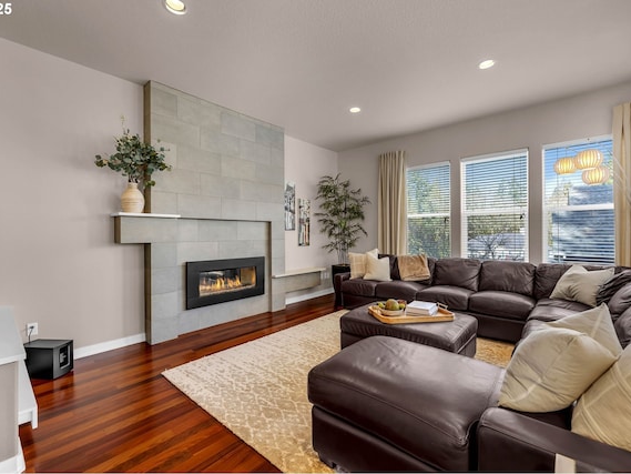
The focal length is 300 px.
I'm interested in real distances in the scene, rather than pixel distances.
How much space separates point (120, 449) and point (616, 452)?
2.14 meters

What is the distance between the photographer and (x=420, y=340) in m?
2.25

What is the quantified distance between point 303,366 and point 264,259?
2.12 m

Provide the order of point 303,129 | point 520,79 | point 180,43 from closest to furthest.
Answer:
point 180,43
point 520,79
point 303,129

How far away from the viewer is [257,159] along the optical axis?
4267 mm

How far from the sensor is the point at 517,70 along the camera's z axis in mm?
2976

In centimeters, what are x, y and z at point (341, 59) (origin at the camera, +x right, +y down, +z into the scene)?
(24, -165, 276)

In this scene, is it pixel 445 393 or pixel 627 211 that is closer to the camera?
pixel 445 393

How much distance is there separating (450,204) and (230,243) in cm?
337

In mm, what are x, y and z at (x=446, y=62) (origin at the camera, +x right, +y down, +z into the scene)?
(1243, -1654, 2823)

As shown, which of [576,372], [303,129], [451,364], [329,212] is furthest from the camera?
[329,212]

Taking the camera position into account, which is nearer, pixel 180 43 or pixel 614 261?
pixel 180 43

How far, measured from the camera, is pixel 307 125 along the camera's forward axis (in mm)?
4520

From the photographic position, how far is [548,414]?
1081 millimetres

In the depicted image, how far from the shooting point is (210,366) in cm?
259

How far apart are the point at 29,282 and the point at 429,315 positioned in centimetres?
345

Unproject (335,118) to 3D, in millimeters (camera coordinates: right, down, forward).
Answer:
(281, -1679, 4207)

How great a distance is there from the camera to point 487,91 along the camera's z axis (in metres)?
3.43

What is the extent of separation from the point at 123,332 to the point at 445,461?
3.21m

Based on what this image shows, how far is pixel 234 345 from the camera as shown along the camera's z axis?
3.09m

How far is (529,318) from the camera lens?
2647 mm

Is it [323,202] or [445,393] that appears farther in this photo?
[323,202]

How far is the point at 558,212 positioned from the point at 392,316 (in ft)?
9.70
